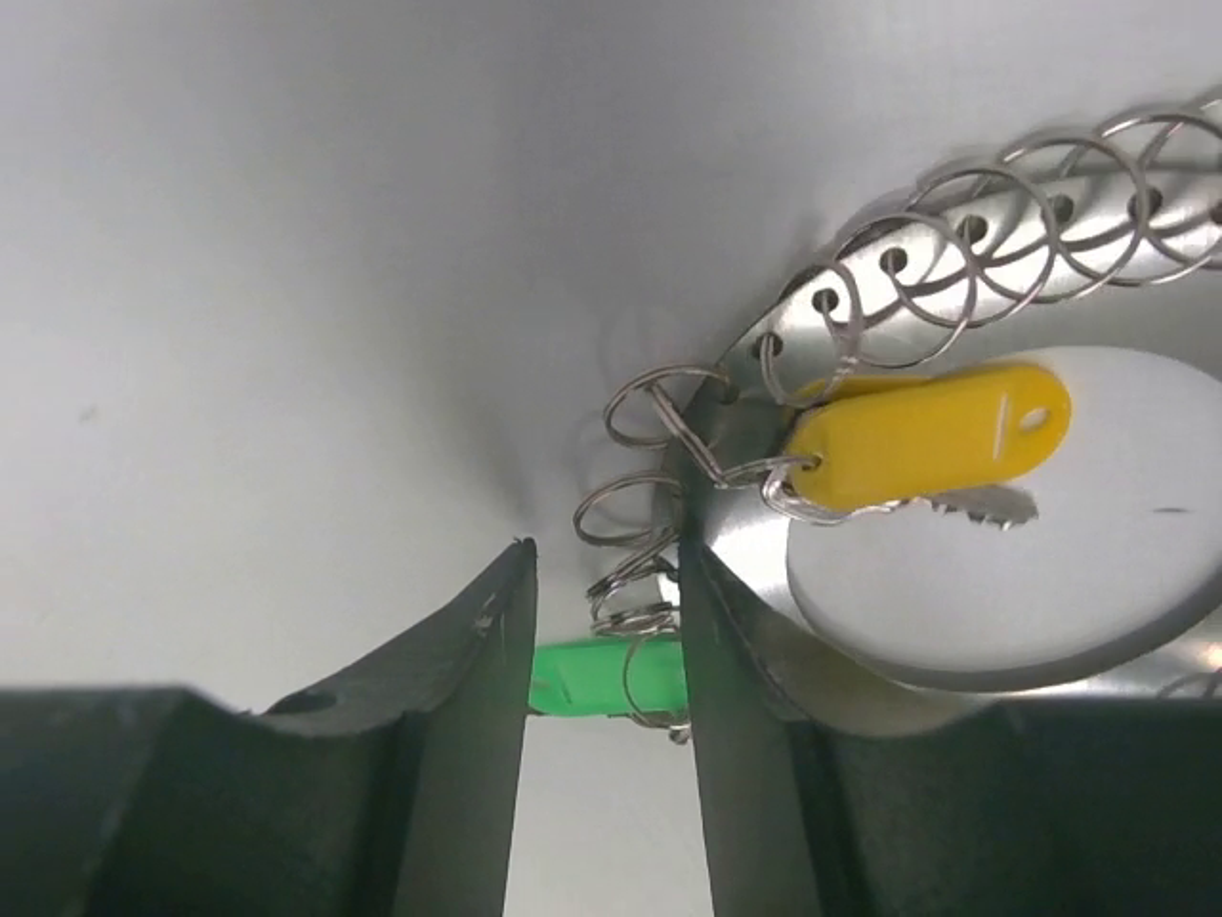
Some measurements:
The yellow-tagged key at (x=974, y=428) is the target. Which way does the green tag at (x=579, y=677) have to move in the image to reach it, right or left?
right
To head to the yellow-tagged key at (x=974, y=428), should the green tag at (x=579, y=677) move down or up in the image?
up
